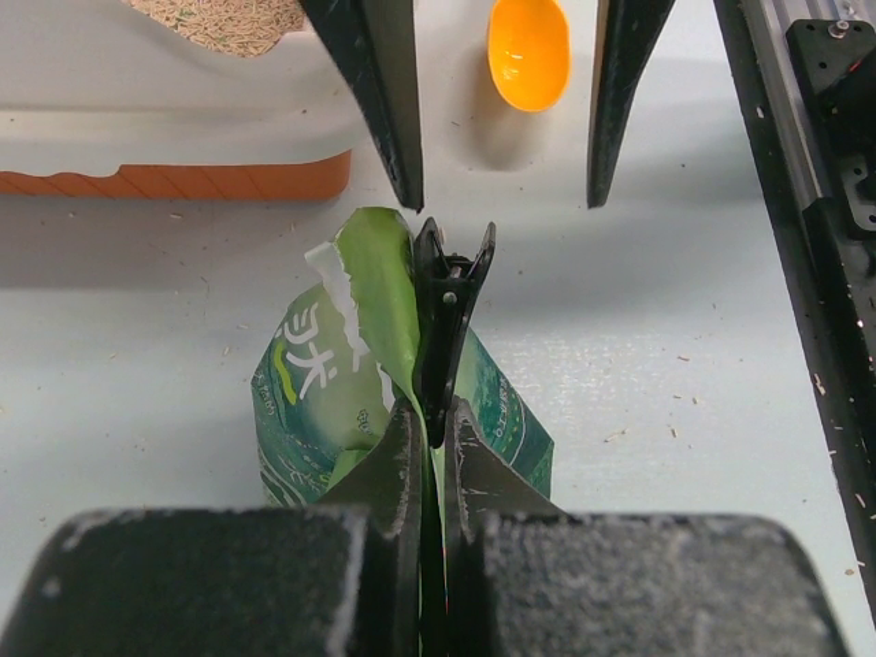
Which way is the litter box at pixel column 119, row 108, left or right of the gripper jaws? I'm going with left.
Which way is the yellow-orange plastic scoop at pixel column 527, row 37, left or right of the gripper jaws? I'm going with right.
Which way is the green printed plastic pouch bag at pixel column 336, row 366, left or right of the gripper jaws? I'm going with left.
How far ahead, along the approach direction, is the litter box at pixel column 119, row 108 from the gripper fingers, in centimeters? 18.4 cm in the pointing direction.
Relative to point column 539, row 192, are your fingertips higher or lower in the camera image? The fingertips are lower in the camera image.
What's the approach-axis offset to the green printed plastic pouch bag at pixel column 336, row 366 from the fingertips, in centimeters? It's 3.4 cm.
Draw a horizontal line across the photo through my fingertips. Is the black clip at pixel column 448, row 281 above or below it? In the photo, the black clip at pixel column 448, row 281 is above the fingertips.
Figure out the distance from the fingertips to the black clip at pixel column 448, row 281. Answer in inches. My estimate: 1.5 in.
